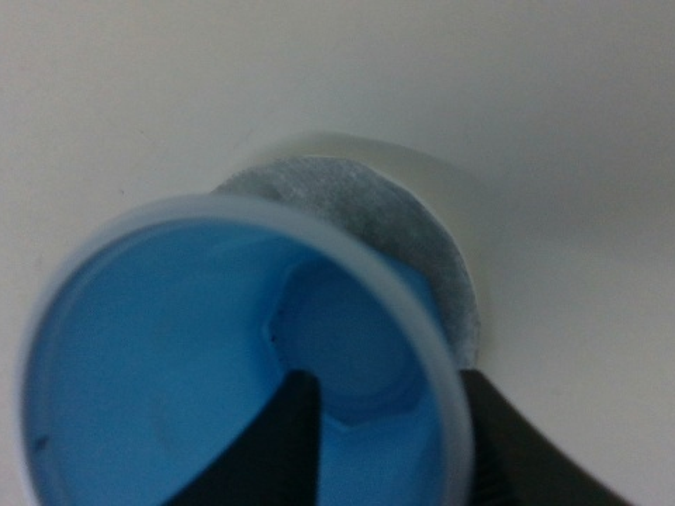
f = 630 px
i need the depth for the spot at pixel column 495, row 210
(in cm) A rough figure will do.
~17 cm
What depth does the camera see the spot at pixel column 373, row 345 at? (in cm) A rough figure will do.
~17 cm
Guess how far the spot at pixel column 269, row 271 is from the lens. (in cm) A rough figure will do.
~17 cm
Estimate how far from the lens the spot at pixel column 31, row 262 is. (in cm) A rough figure will do.
~20 cm
Does the gap between the lens and the spot at pixel column 131, row 58 exceed 14 cm? (Y/N)
Y
Given 40 cm, is the spot at pixel column 504, row 196 nearer the camera than that? (Y/N)
Y
Guess how far the spot at pixel column 476, row 280 is from the lens. (in cm) A rough figure will do.
~17 cm
